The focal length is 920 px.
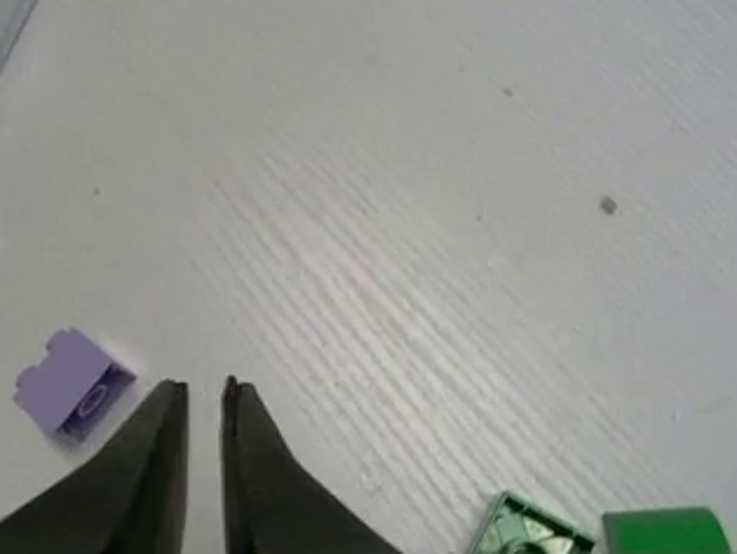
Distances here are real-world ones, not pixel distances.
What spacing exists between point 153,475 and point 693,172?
277mm

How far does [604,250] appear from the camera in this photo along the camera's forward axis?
334mm

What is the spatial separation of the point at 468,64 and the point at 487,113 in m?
0.021

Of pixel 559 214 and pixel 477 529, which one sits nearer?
pixel 477 529

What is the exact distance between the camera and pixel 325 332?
32.7 centimetres

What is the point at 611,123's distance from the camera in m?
0.347

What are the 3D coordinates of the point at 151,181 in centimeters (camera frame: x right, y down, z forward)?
(-8.3, -3.6, 34.5)

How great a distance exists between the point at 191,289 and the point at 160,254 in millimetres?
18

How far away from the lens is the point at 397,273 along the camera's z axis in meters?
0.333

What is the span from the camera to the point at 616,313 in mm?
327

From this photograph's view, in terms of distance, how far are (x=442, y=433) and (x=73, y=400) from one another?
0.124m

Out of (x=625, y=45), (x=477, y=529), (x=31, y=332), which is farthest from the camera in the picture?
(x=625, y=45)

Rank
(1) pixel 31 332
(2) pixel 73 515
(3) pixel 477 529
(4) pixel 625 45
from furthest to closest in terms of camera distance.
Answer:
(4) pixel 625 45 > (1) pixel 31 332 > (3) pixel 477 529 > (2) pixel 73 515

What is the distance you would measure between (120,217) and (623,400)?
0.190 metres

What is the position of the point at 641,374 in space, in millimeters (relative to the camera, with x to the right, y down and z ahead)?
(90, 33, 322)

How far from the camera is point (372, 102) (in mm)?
351

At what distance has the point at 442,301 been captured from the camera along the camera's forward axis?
1.082 ft

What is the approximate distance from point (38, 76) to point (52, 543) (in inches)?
12.44

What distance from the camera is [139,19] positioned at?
1.195 feet

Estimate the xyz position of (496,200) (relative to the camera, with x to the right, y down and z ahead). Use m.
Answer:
(0.045, -0.027, 0.339)

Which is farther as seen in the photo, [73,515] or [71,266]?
[71,266]

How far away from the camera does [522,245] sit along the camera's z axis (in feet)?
1.098
